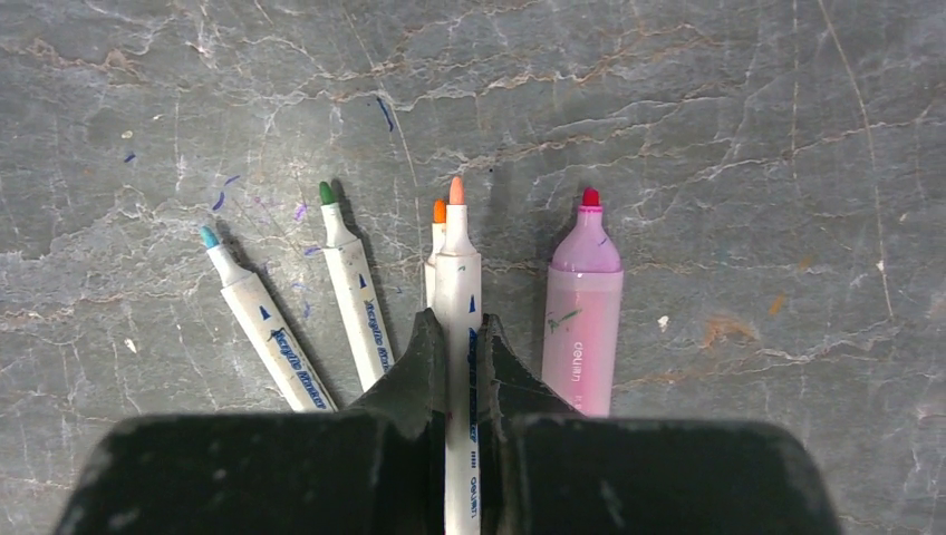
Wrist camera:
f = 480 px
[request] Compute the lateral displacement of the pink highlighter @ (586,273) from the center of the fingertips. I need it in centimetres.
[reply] right by 3.7 centimetres
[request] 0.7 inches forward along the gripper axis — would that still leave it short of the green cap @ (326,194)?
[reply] yes
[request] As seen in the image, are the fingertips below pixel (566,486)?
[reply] no
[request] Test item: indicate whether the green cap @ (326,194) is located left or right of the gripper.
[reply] left
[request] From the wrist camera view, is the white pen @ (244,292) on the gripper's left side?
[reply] yes
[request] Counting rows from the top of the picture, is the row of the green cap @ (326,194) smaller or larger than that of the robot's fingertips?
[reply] smaller
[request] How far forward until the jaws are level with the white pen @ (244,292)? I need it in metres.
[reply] 0.013 metres
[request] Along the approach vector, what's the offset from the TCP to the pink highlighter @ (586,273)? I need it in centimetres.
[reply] 1.2 centimetres
